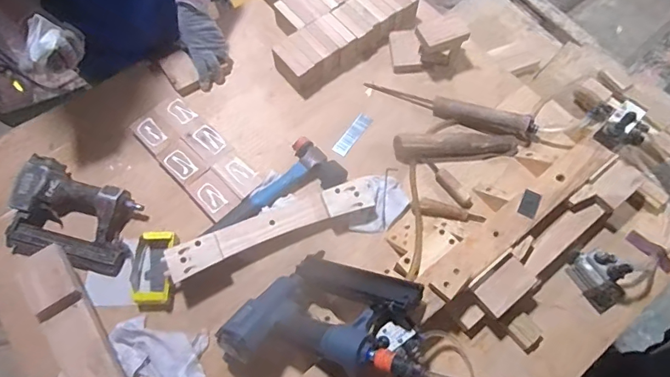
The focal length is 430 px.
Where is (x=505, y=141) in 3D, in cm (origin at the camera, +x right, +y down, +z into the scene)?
(33.4, -9.2, 84.6)

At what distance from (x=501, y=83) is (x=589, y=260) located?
0.422 meters

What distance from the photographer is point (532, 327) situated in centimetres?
72.2

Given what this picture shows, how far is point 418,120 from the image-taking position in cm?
90.0

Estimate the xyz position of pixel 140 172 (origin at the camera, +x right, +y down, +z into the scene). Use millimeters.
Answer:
(-391, -31, 869)

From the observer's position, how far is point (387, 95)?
92.7 centimetres

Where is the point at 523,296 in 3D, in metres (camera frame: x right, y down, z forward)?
(0.313, 0.179, 0.717)

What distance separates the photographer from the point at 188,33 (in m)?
0.904

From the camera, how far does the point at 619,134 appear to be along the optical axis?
769mm

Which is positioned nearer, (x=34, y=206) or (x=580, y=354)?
(x=580, y=354)

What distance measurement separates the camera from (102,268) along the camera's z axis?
79.1cm

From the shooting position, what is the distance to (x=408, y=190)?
2.741 feet

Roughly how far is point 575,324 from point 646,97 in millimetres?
1224

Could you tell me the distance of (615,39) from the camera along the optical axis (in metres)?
1.985

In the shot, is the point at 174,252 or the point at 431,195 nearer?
the point at 174,252

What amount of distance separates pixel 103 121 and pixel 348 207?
0.542 metres

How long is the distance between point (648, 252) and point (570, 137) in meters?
0.250

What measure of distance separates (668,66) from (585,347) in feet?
5.527

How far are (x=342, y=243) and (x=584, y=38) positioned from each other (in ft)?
5.417

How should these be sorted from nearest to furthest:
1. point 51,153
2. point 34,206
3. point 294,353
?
point 294,353, point 34,206, point 51,153

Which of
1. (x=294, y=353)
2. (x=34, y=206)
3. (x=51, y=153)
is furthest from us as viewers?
(x=51, y=153)

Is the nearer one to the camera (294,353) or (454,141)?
(294,353)

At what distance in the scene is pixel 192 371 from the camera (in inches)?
27.74
